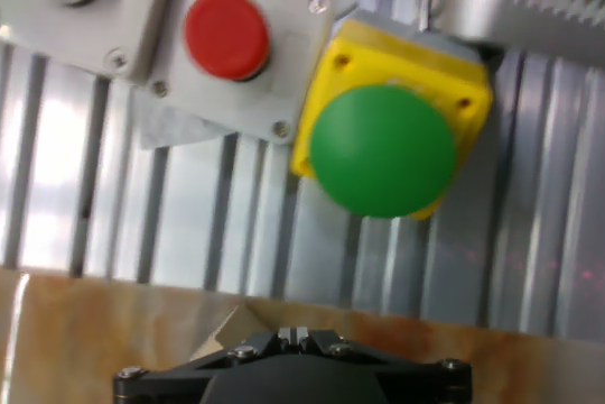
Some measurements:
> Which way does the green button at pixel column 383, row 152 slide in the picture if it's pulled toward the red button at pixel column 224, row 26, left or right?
Left.
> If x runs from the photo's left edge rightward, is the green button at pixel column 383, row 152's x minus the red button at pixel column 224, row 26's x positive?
Yes.
